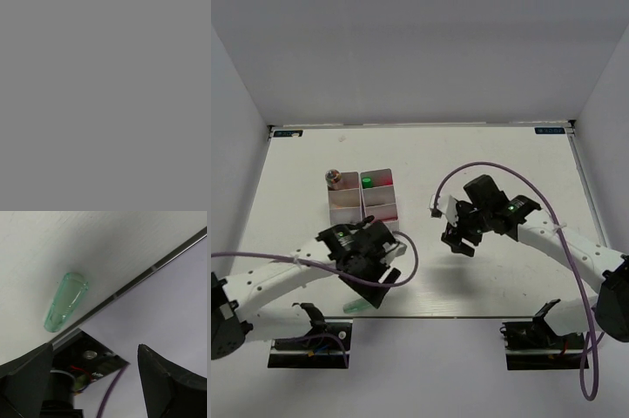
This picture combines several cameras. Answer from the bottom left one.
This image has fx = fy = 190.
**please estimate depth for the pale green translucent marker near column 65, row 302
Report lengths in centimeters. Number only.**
20.6

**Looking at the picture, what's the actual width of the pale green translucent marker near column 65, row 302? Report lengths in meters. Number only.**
0.026

